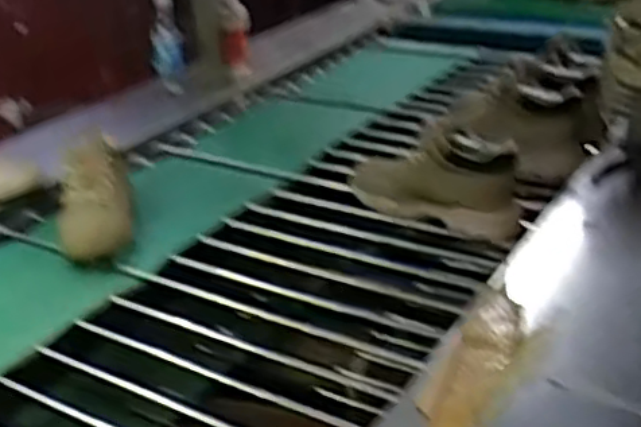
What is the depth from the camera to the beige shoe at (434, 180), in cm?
125.3
